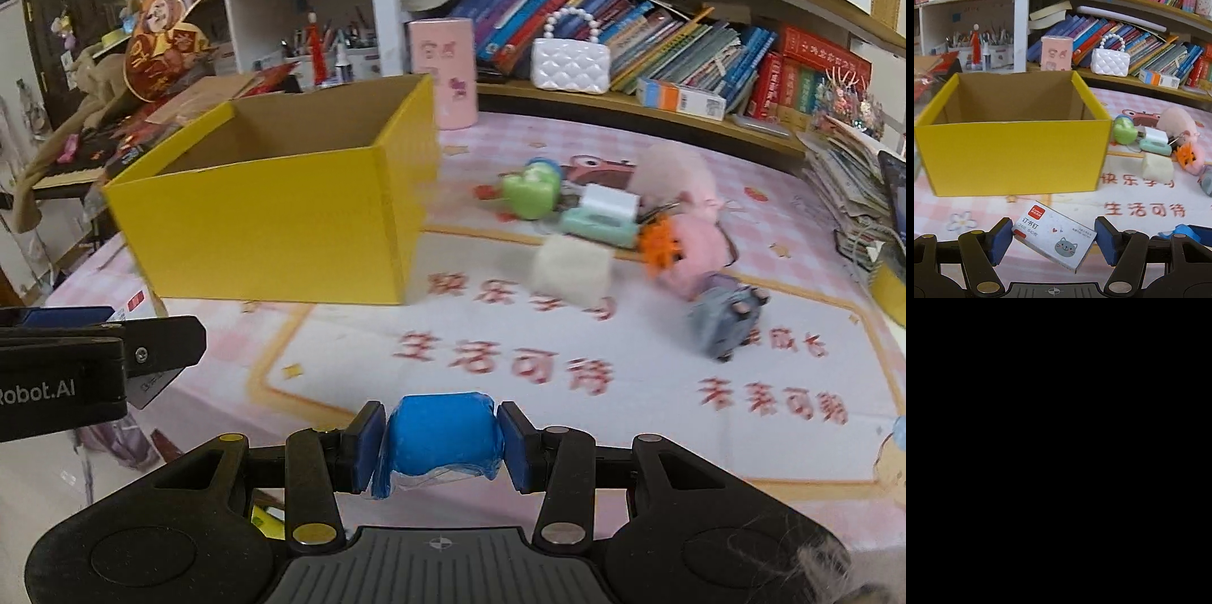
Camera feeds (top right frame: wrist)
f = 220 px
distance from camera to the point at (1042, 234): 5 in
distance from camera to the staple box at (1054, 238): 5 in
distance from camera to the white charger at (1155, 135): 17 in
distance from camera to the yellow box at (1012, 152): 10 in
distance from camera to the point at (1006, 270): 9 in
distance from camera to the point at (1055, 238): 5 in
